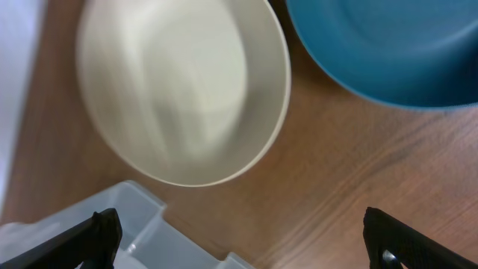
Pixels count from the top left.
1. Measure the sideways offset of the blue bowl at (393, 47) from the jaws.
129 mm right
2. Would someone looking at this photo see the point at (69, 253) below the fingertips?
yes
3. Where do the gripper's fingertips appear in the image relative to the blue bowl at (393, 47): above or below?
below
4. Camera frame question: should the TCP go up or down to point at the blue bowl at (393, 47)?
up
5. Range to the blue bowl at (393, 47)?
approximately 198 mm
